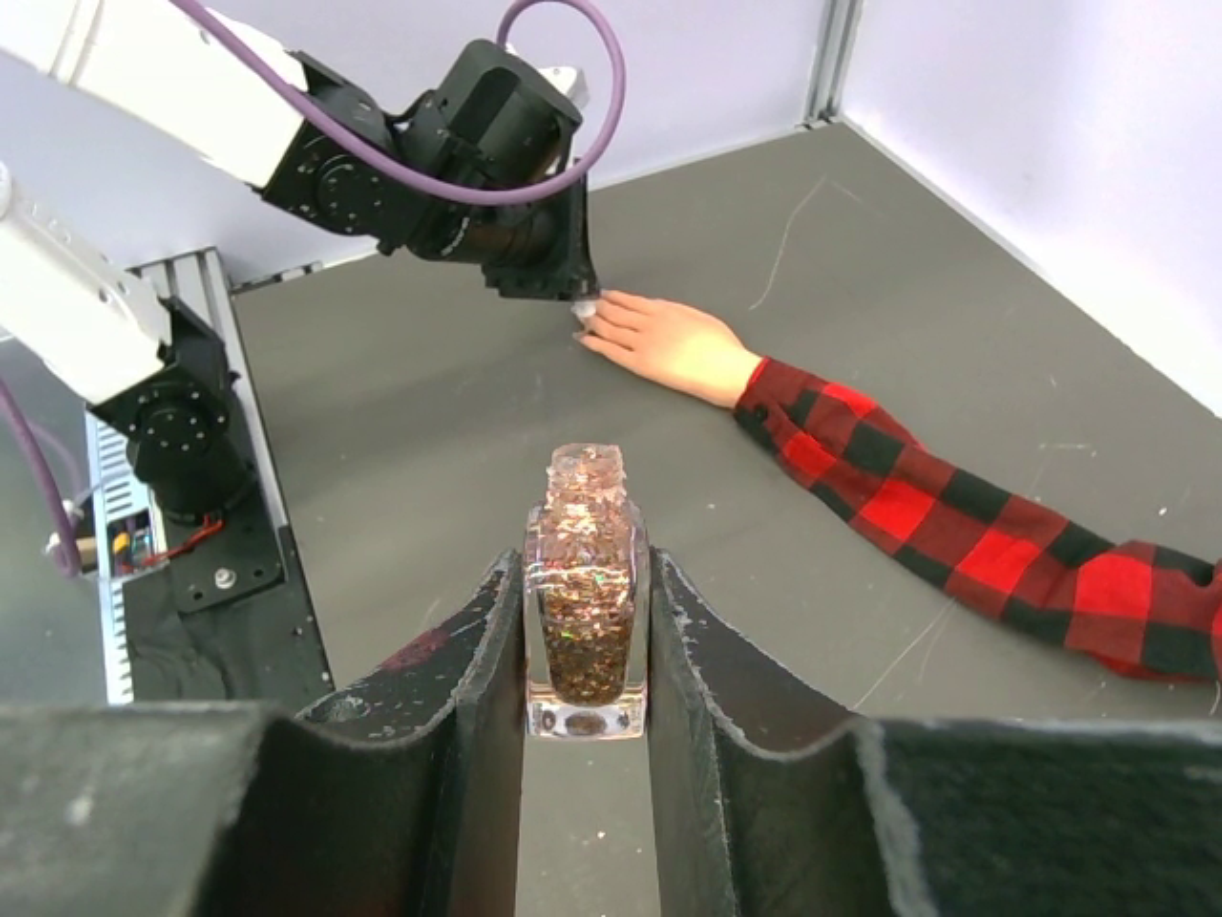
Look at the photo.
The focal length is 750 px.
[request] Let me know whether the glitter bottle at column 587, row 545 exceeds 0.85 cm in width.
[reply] Yes.
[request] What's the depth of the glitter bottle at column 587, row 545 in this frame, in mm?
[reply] 119
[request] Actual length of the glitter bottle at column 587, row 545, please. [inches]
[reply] 2.1
